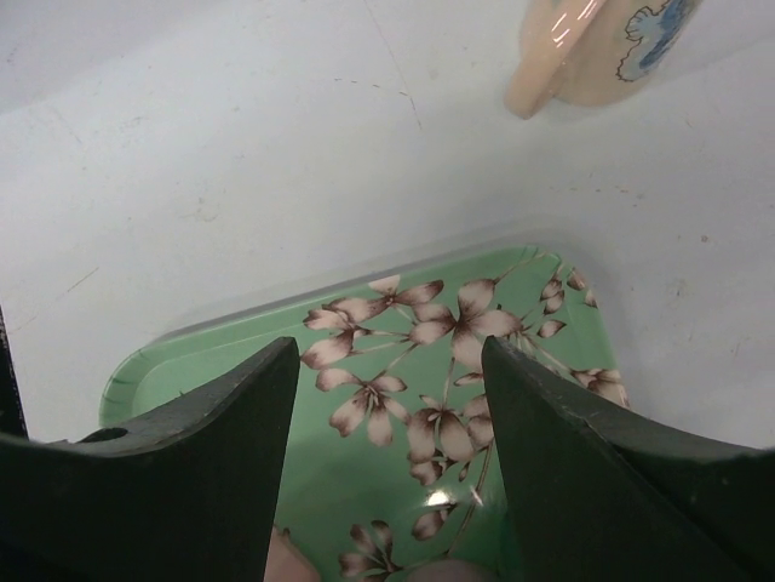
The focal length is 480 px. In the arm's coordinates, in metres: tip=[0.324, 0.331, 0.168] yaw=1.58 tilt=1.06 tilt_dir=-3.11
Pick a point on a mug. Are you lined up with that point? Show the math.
Mug: pixel (590, 51)
Going straight down, the gripper lands at: (402, 360)
Gap right in the image ≈ 0.106 m
Gap up in the image ≈ 0.165 m
Image right, in the arm's axes = (cos(yaw), sin(yaw)) = (cos(1.58), sin(1.58)) = (-0.009, 1.000)
Image up, in the arm's axes = (-sin(yaw), cos(yaw)) = (-1.000, -0.009)
Move = gap right · image right + gap up · image up = 0.106 · (-0.009, 1.000) + 0.165 · (-1.000, -0.009) = (-0.166, 0.105) m
Target = tip + move = (0.324, 0.331) + (-0.166, 0.105) = (0.158, 0.436) m
Distance to move = √((-0.166)² + 0.105²) = 0.196 m
Lined up (within 0.02 m)? 0.196 ≥ 0.02, so no
